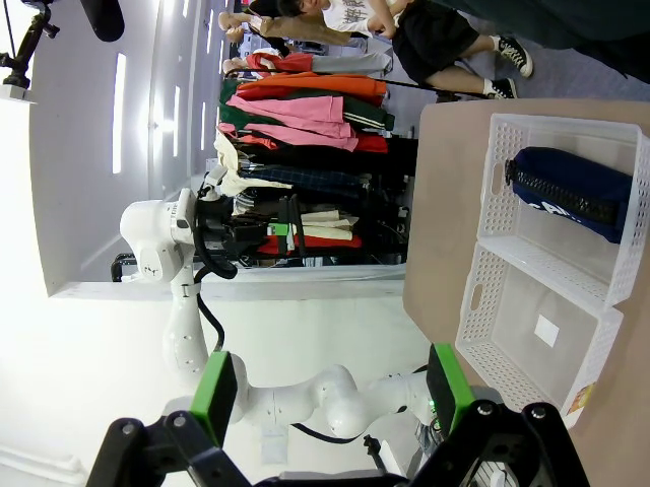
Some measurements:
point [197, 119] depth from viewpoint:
554 centimeters.
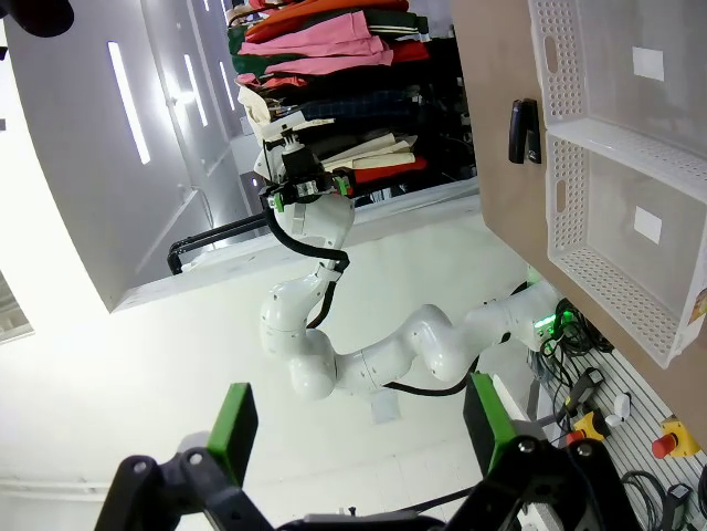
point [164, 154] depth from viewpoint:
328 centimeters.
